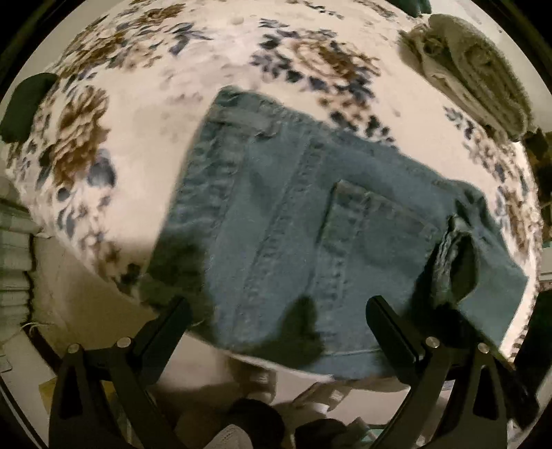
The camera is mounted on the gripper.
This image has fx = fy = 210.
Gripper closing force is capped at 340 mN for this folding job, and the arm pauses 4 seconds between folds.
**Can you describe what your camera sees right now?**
A faded blue denim garment is spread out on a bed or similar surface with a floral cover, with part of it bunched up on the right. Dark gripper parts reach in from the bottom edge, and a folded beige-grey cloth lies near the top right.

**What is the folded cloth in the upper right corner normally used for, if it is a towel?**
A towel is normally used for drying things.

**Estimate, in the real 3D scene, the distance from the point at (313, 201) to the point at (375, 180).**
0.056 m.

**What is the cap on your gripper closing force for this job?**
The gripper closing force is capped at 340 mN.

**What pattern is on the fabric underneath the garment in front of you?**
It has a floral pattern with brown and dark bluish flowers on a pale background.

